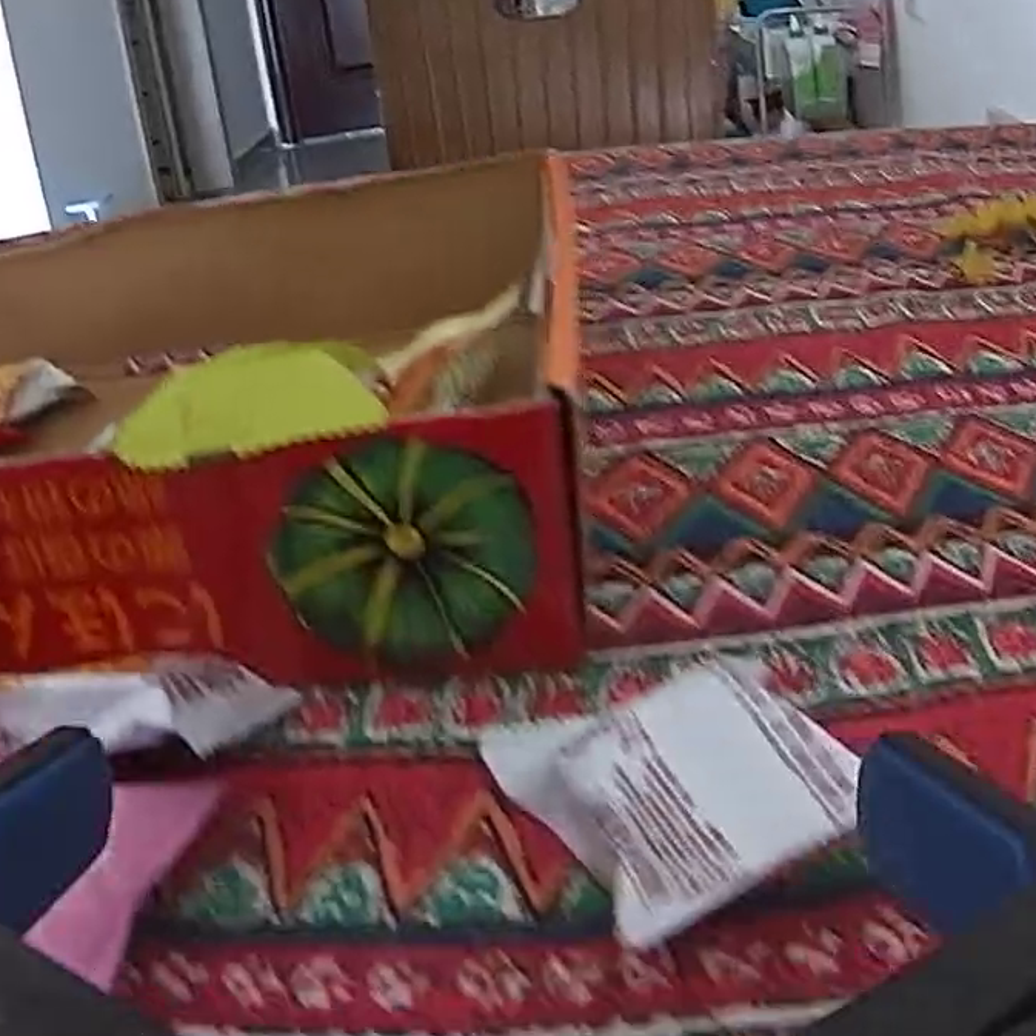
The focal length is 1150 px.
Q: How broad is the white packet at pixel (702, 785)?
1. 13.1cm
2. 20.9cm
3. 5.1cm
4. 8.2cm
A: 3
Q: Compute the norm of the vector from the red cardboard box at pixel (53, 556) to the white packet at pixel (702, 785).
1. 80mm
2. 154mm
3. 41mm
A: 2
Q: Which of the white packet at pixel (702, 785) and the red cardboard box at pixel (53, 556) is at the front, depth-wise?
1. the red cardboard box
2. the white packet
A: 2
